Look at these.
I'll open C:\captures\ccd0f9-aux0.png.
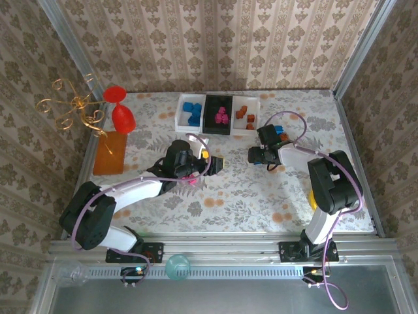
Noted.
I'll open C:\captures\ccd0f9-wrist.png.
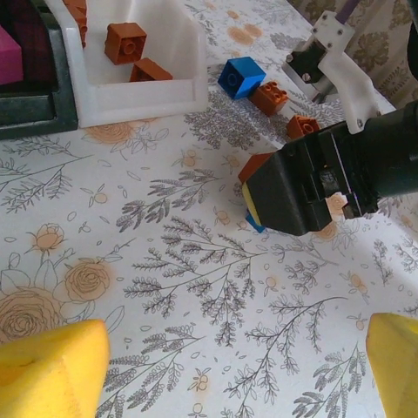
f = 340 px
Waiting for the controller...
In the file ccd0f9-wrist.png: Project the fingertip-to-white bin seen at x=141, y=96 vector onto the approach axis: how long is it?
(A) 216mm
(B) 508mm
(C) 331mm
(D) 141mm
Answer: A
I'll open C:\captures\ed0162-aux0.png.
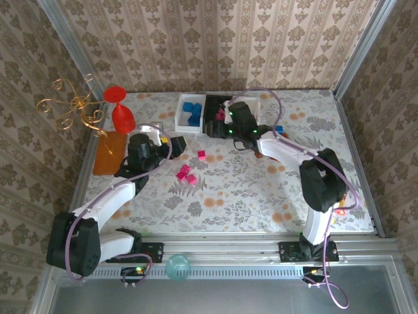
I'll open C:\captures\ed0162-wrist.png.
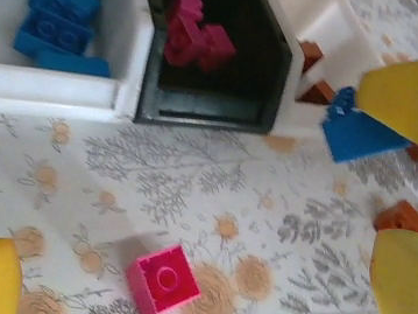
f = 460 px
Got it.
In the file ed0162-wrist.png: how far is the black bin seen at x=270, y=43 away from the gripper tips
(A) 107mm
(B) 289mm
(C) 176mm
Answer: B
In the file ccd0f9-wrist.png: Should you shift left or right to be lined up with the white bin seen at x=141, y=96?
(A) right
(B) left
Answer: B
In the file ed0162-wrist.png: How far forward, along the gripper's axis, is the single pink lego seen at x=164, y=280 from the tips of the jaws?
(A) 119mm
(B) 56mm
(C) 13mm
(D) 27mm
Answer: A
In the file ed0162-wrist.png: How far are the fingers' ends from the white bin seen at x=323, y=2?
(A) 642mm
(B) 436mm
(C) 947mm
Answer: B
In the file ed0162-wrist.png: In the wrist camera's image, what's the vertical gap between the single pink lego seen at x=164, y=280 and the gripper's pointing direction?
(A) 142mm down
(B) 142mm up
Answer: A
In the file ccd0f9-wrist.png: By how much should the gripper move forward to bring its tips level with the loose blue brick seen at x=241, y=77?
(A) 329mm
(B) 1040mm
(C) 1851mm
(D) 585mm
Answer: A
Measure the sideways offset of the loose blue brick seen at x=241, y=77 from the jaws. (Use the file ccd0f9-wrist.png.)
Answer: 8mm to the right
